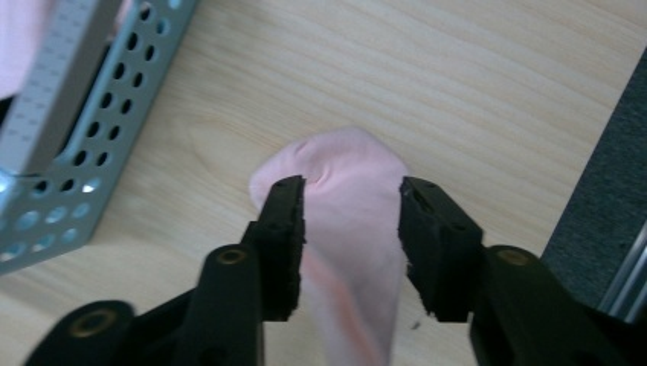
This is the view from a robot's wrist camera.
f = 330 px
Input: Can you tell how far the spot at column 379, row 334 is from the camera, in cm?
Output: ~18.7 cm
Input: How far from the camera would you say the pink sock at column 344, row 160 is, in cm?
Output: ~18.8 cm
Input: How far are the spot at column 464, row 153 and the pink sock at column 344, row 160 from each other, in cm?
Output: ~6.9 cm
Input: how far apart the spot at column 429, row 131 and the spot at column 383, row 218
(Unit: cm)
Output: ~5.6 cm
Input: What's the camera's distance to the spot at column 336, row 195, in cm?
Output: ~19.0 cm
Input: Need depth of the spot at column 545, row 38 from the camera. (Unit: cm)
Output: ~18.5 cm
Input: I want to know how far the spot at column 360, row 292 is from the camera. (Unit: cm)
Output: ~18.7 cm
